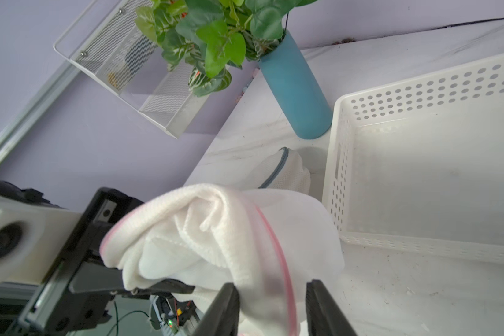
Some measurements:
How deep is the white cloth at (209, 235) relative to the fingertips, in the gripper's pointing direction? roughly 15 millimetres
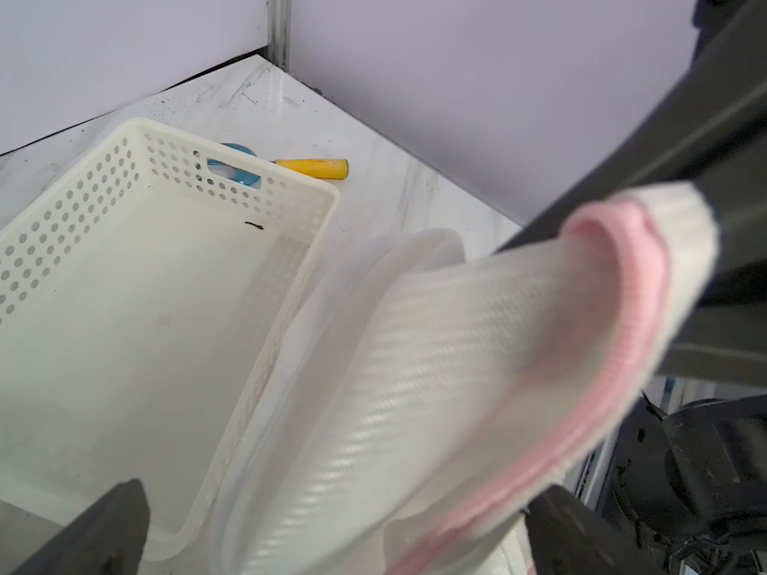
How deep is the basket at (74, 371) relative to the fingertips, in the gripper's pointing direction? roughly 224 millimetres
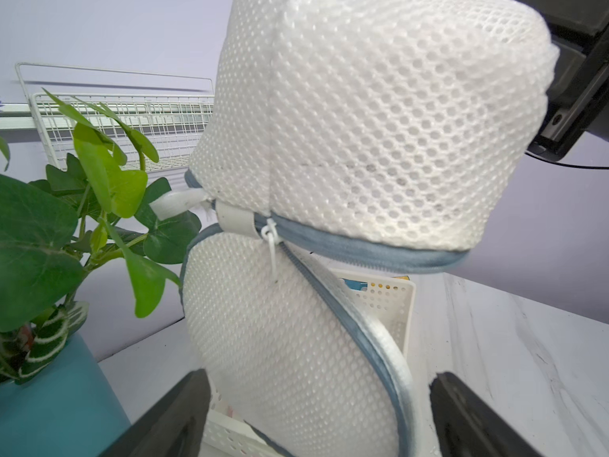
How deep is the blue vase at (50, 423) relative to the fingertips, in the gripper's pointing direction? roughly 54 millimetres
